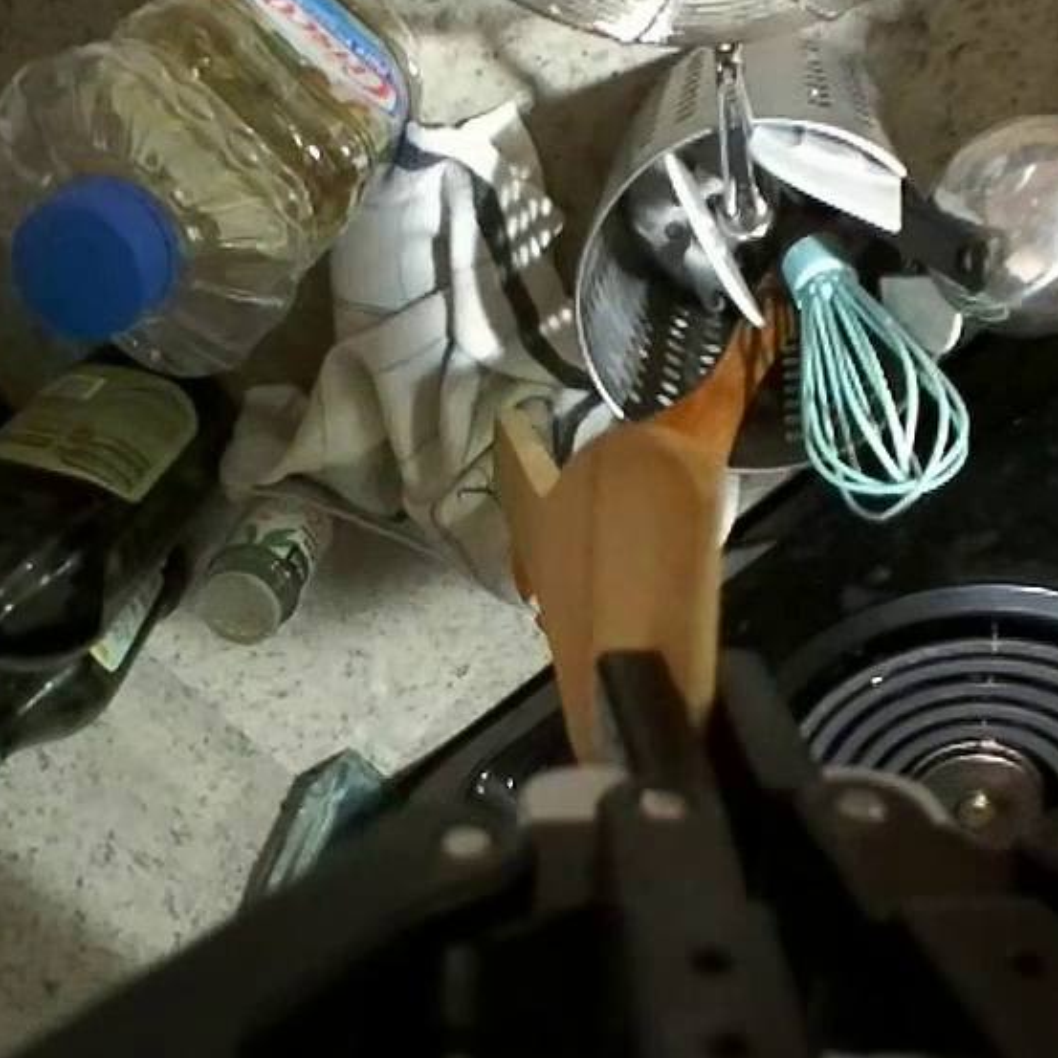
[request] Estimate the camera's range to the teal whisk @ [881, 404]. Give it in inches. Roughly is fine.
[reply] Somewhere near 18 inches.
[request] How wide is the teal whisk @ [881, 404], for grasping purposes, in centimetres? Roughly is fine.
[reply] Somewhere near 4 centimetres.
